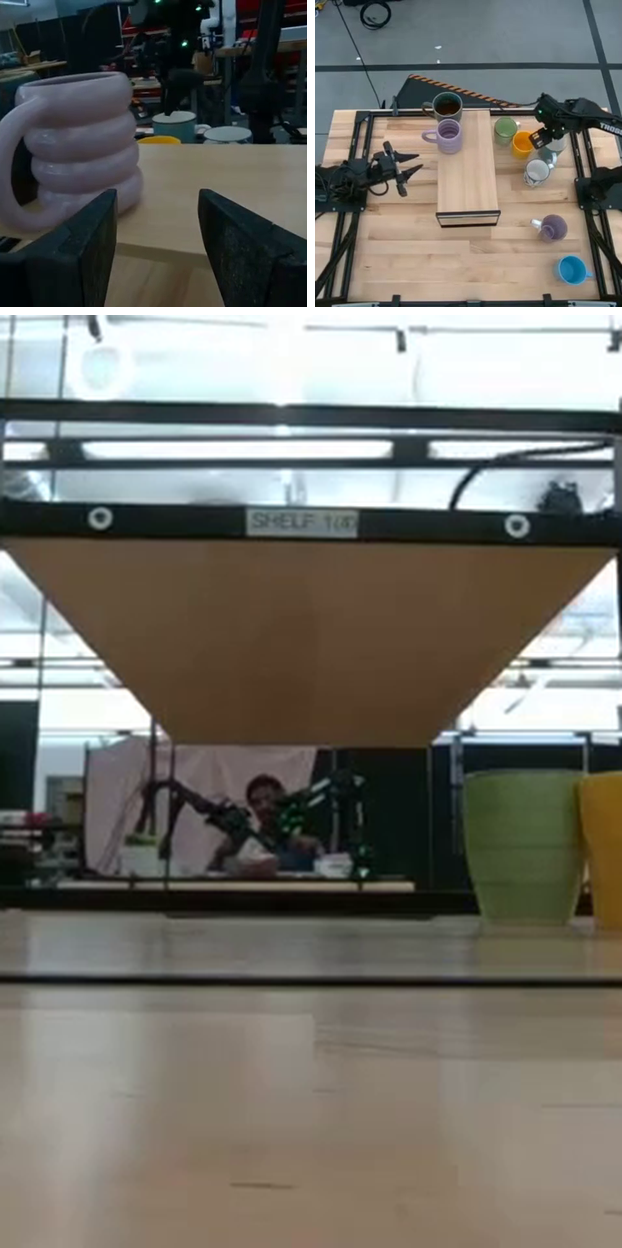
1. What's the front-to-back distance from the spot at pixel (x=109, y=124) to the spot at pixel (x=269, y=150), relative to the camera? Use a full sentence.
The extra depth of the spot at pixel (x=269, y=150) over the spot at pixel (x=109, y=124) is 12.5 centimeters.
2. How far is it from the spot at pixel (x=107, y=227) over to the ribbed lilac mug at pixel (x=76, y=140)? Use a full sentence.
The Euclidean distance from the spot at pixel (x=107, y=227) to the ribbed lilac mug at pixel (x=76, y=140) measures 10.7 centimeters.
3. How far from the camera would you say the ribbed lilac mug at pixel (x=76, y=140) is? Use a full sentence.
The camera is separated from the ribbed lilac mug at pixel (x=76, y=140) by 17.9 centimeters.
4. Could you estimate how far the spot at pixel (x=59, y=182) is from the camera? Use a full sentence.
The spot at pixel (x=59, y=182) is at a depth of 18.9 centimeters.
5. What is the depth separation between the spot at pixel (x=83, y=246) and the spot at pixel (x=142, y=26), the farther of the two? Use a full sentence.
How much farther the spot at pixel (x=142, y=26) is than the spot at pixel (x=83, y=246) from the camera: 39.9 centimeters.
